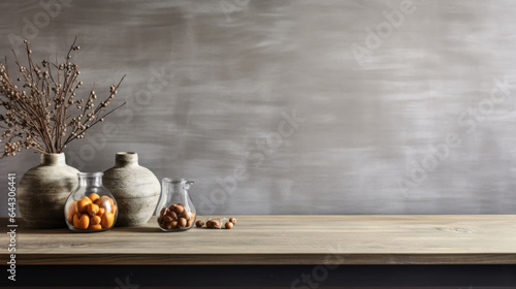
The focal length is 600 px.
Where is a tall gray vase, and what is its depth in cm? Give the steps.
Position in the image: (132, 189)
Edge pixels: (122, 153), (141, 224)
Span in the image = √((141 - 122)² + (224 - 153)²) = 73 px
Physical span ≈ 20.8 cm
Depth = focal length · physical span / span in the image = 600 · 20.8 / 73 = 171.0 cm
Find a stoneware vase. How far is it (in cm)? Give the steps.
Position in the image: (46, 192)
Edge pixels: (34, 227), (60, 154)
Span in the image = √((60 - 34)² + (227 - 154)²) = 77 px
Physical span ≈ 21.3 cm
Depth = focal length · physical span / span in the image = 600 · 21.3 / 77 = 166.0 cm
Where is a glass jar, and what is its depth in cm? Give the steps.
Position in the image: (91, 205)
Edge pixels: (90, 231), (91, 172)
Span in the image = √((91 - 90)² + (231 - 172)²) = 59 px
Physical span ≈ 15.8 cm
Depth = focal length · physical span / span in the image = 600 · 15.8 / 59 = 160.7 cm
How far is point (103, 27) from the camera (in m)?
1.88
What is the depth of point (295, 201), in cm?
190.1
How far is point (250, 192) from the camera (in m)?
1.90
